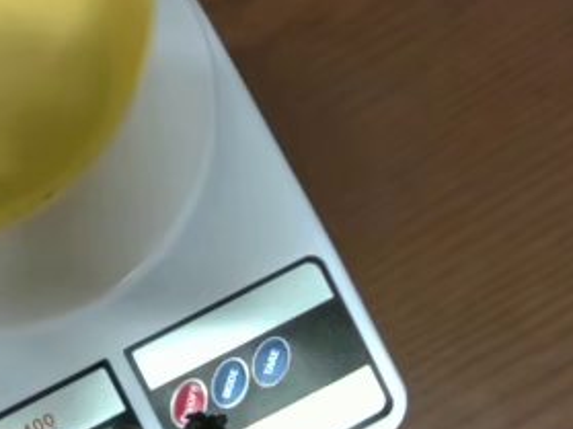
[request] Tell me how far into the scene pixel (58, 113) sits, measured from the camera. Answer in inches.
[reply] 7.5
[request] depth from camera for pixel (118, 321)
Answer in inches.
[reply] 8.0
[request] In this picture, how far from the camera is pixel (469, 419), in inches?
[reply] 9.2
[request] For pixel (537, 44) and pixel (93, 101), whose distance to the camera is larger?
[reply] pixel (537, 44)
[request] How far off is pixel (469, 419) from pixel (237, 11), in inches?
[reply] 6.5
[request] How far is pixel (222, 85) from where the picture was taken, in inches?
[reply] 8.7
